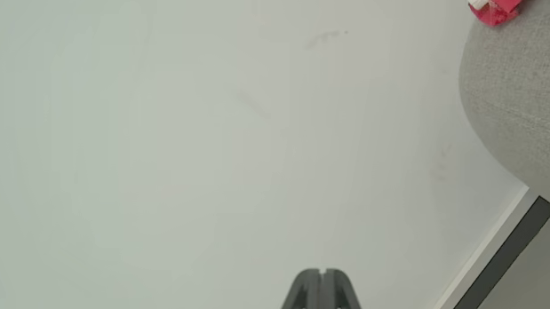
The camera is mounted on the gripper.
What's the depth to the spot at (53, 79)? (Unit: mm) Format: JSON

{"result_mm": 551}

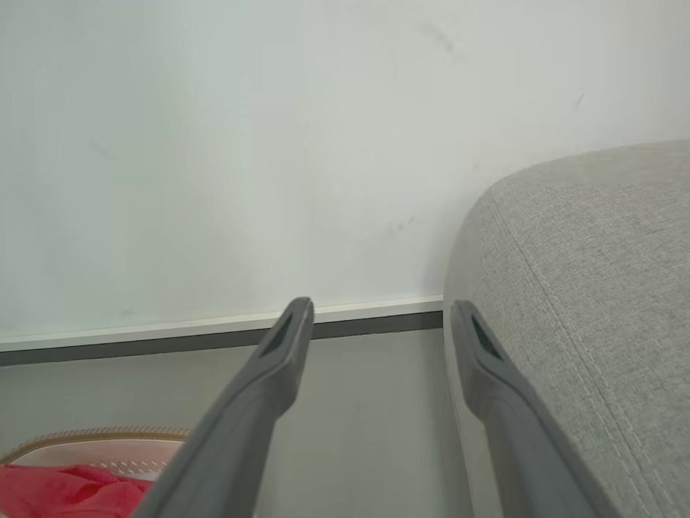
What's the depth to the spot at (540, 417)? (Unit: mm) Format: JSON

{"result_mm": 63}

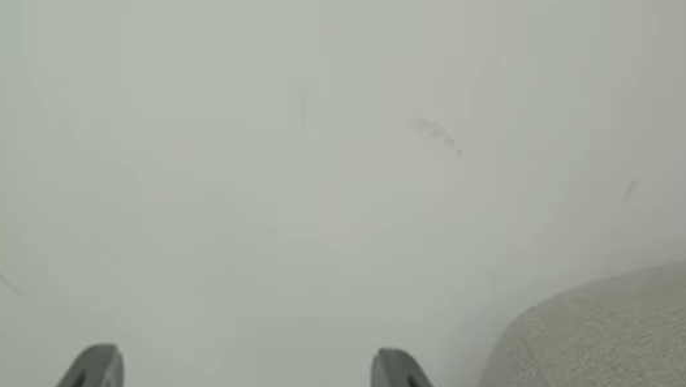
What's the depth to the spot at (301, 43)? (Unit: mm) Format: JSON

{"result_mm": 546}

